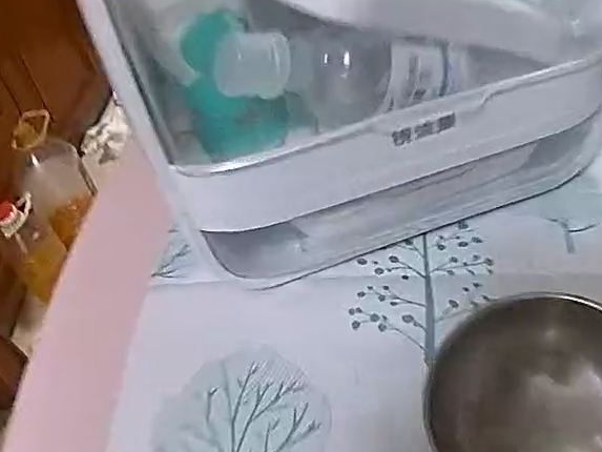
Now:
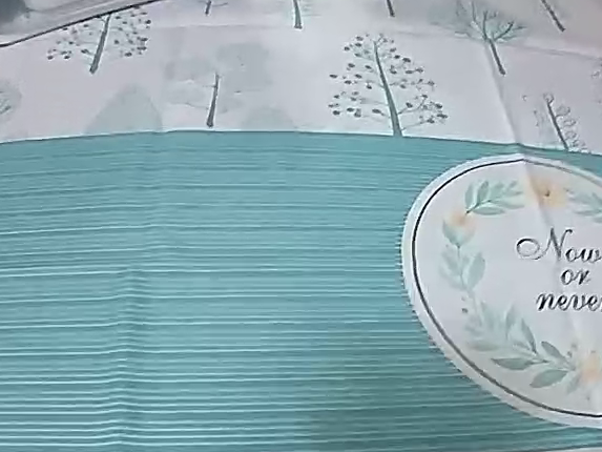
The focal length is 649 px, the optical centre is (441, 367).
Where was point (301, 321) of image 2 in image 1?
out of view
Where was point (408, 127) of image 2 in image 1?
out of view
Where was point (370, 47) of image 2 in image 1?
out of view
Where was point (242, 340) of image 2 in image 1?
out of view
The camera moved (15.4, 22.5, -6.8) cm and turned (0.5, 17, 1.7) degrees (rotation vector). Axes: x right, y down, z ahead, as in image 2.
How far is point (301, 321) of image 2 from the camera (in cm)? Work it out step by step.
Same point in image 1: out of view, so can't triangulate
Depth by eye ≈ 33.5 cm
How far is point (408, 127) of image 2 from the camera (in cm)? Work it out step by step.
Same point in image 1: out of view, so can't triangulate
Depth by eye ≈ 43.0 cm
